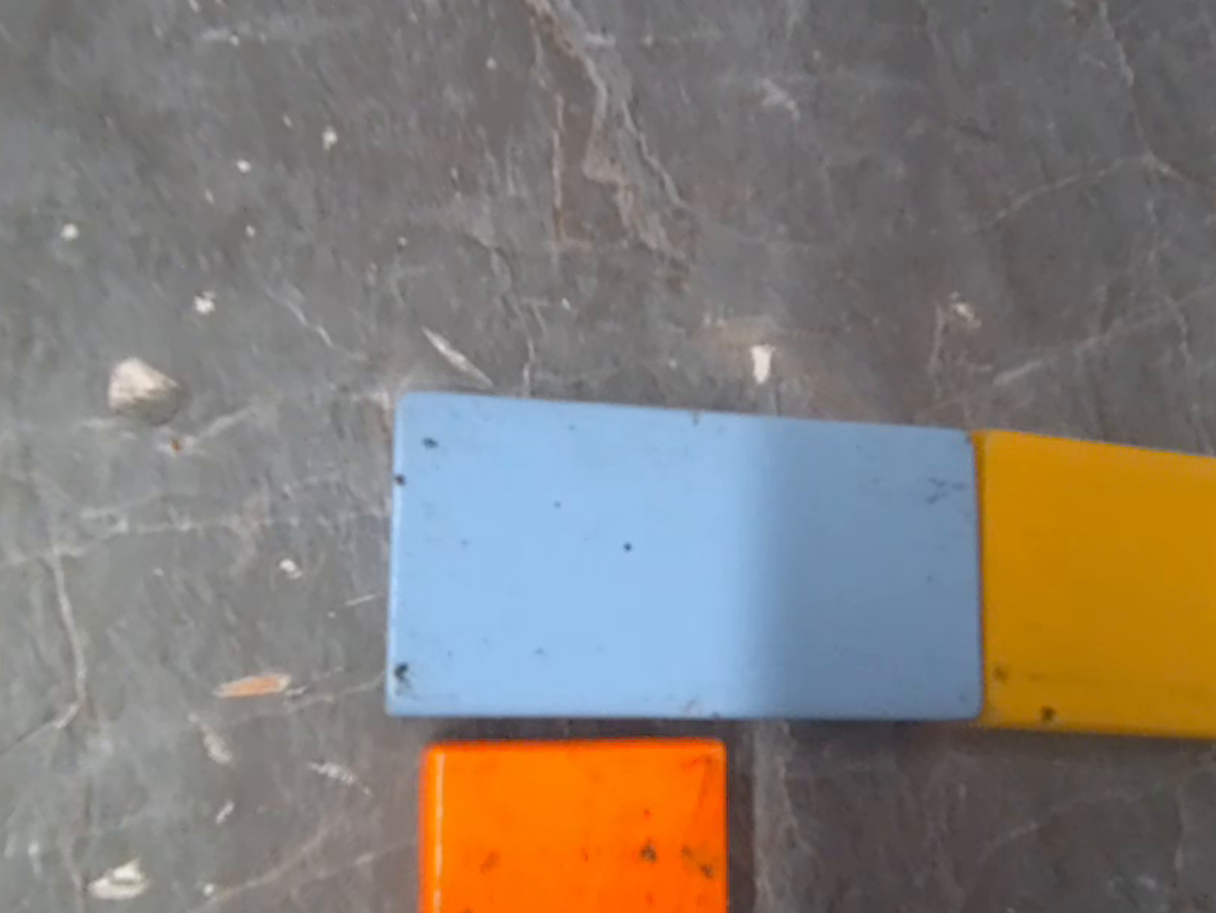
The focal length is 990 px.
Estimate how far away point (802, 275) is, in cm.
11.9
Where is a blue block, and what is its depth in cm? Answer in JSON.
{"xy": [641, 563], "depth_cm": 9.6}
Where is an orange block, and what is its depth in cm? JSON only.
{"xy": [571, 839], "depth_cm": 9.2}
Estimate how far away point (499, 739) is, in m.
0.104
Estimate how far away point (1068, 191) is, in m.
0.128
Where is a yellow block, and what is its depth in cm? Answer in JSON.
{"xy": [1203, 600], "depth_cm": 10.8}
